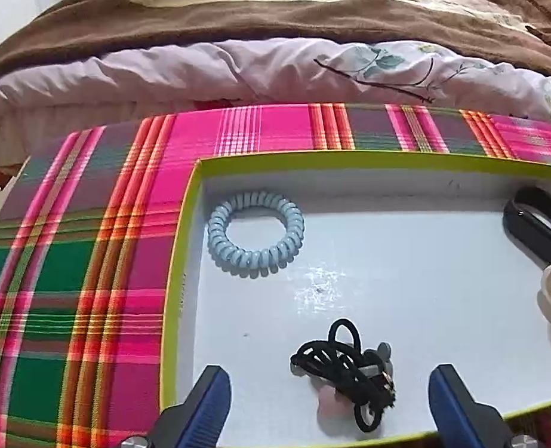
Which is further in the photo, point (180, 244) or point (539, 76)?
point (539, 76)

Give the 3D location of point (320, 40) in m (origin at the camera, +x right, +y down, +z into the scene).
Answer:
(0.061, -0.297, 0.535)

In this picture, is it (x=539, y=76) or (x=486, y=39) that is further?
(x=486, y=39)

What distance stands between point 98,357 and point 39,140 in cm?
55.0

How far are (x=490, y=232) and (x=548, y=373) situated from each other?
9.6 centimetres

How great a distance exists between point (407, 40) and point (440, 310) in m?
0.557

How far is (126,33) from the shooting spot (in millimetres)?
562

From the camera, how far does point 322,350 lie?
0.476ft

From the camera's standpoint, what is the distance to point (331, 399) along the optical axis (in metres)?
0.130

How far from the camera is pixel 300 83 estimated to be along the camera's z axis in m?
0.520

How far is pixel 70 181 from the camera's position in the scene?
0.828 ft

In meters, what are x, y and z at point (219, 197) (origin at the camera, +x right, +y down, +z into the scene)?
(-0.033, -0.016, 0.214)

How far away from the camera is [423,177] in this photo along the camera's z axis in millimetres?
212

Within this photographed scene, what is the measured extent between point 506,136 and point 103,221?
0.338 m

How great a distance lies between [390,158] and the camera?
8.14 inches

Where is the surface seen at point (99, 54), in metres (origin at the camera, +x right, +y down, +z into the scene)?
(-0.304, -0.293, 0.526)

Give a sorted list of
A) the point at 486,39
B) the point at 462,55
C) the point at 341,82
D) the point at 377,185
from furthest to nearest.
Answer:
the point at 486,39 → the point at 462,55 → the point at 341,82 → the point at 377,185

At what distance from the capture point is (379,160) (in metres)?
0.207

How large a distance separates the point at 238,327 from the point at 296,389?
0.133 ft

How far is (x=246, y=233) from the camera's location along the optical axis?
0.206 m

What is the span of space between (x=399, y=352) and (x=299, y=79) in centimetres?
45.6

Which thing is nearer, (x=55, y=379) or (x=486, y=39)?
(x=55, y=379)

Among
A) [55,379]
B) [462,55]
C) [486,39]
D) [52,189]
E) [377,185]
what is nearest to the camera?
[55,379]
